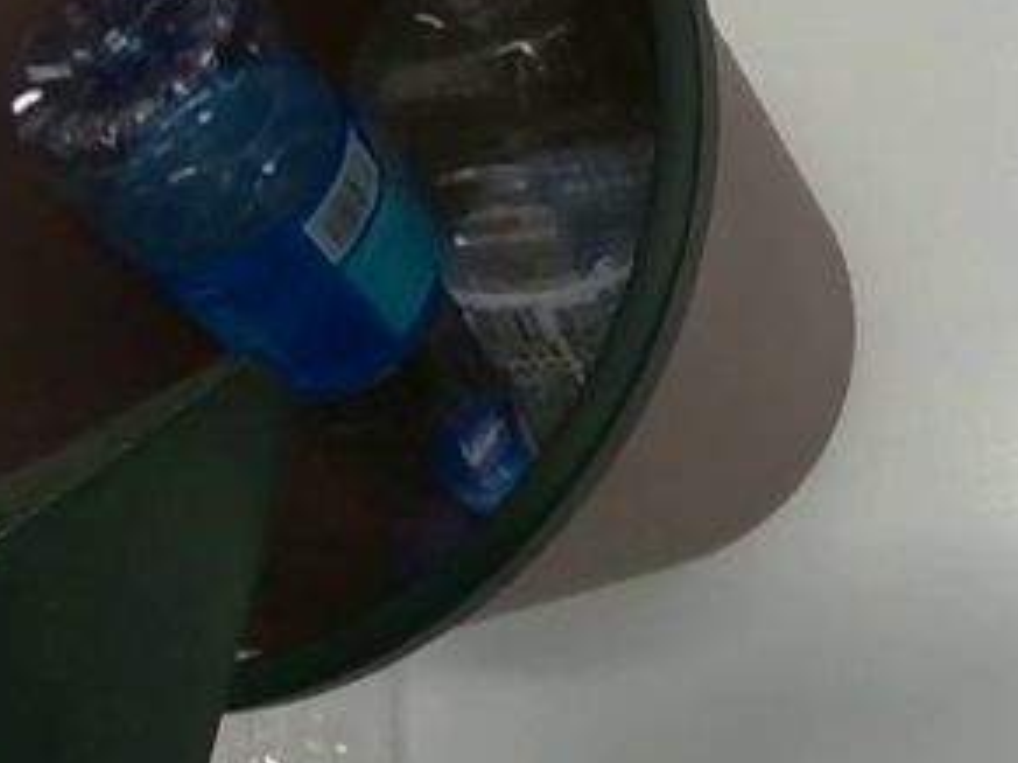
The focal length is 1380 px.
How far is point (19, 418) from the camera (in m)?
0.299
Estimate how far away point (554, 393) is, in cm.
37.1
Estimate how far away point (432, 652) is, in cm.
47.0
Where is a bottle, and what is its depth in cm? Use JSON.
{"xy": [173, 113], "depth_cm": 29.7}
